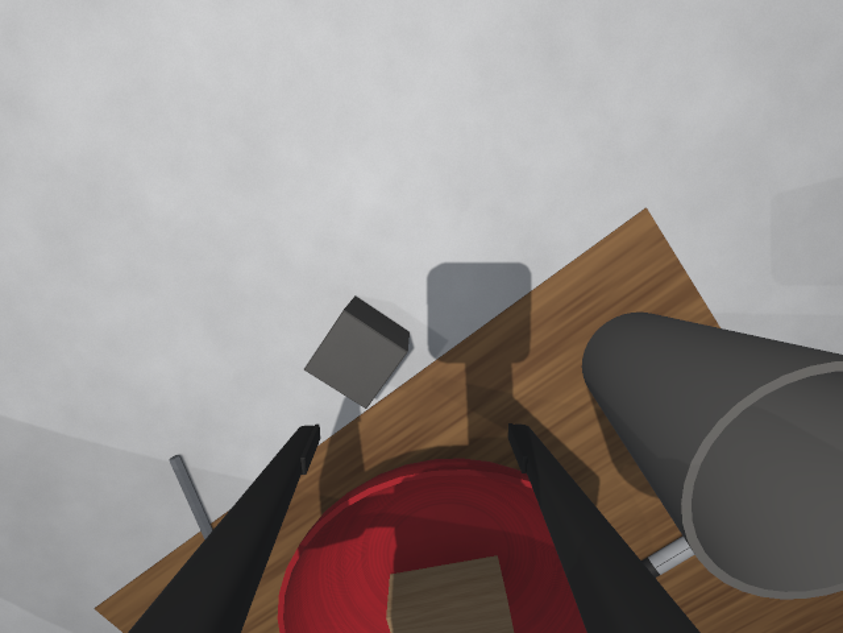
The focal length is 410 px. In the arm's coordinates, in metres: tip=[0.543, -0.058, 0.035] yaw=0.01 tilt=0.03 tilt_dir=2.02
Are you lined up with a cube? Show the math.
Cube: at (360, 352)
Spot straight below the gripper: (416, 356)
Gap right in the image ≈ -0.026 m
Gap up in the image ≈ 0.014 m
Image right, in the arm's axes = (cos(yaw), sin(yaw)) = (cos(0.01), sin(0.01)) = (1.000, 0.010)
Image up, in the arm's axes = (-sin(yaw), cos(yaw)) = (-0.010, 1.000)
Move = gap right × image right + gap up × image up = -0.026 × (1.000, 0.010) + 0.014 × (-0.010, 1.000) = (-0.026, 0.014) m
New position = tip + move = (0.543, -0.058) + (-0.026, 0.014) = (0.517, -0.044) m
Length of the move = √((-0.026)² + 0.014²) = 0.030 m
Lined up (within 0.02 m)? 0.030 ≥ 0.02, so no
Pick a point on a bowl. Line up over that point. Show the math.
Bowl: at (426, 538)
Spot straight below the gripper: (416, 356)
Gap right in the image ≈ 0.006 m
Gap up in the image ≈ -0.118 m
Image right, in the arm's axes = (cos(yaw), sin(yaw)) = (cos(0.01), sin(0.01)) = (1.000, 0.010)
Image up, in the arm's axes = (-sin(yaw), cos(yaw)) = (-0.010, 1.000)
Move = gap right × image right + gap up × image up = 0.006 × (1.000, 0.010) + (-0.118) × (-0.010, 1.000) = (0.007, -0.118) m
New position = tip + move = (0.543, -0.058) + (0.007, -0.118) = (0.550, -0.176) m
Length of the move = √(0.007² + (-0.118)²) = 0.118 m
Lined up before moving (within 0.02 m)? 0.118 ≥ 0.02, so no
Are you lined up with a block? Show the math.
Block: at (449, 599)
Spot straight below the gripper: (416, 356)
Gap right in the image ≈ 0.019 m
Gap up in the image ≈ -0.135 m
Image right, in the arm's axes = (cos(yaw), sin(yaw)) = (cos(0.01), sin(0.01)) = (1.000, 0.010)
Image up, in the arm's axes = (-sin(yaw), cos(yaw)) = (-0.010, 1.000)
Move = gap right × image right + gap up × image up = 0.019 × (1.000, 0.010) + (-0.135) × (-0.010, 1.000) = (0.020, -0.135) m
New position = tip + move = (0.543, -0.058) + (0.020, -0.135) = (0.563, -0.193) m
Length of the move = √(0.020² + (-0.135)²) = 0.136 m
Lined up (within 0.02 m)? 0.136 ≥ 0.02, so no
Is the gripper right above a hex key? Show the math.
Hex key: at (191, 495)
Spot straight below the gripper: (416, 356)
Gap right in the image ≈ -0.135 m
Gap up in the image ≈ -0.086 m
Image right, in the arm's axes = (cos(yaw), sin(yaw)) = (cos(0.01), sin(0.01)) = (1.000, 0.010)
Image up, in the arm's axes = (-sin(yaw), cos(yaw)) = (-0.010, 1.000)
Move = gap right × image right + gap up × image up = -0.135 × (1.000, 0.010) + (-0.086) × (-0.010, 1.000) = (-0.134, -0.087) m
New position = tip + move = (0.543, -0.058) + (-0.134, -0.087) = (0.409, -0.145) m
Length of the move = √((-0.134)² + (-0.087)²) = 0.160 m
Lined up (within 0.02 m)? 0.160 ≥ 0.02, so no
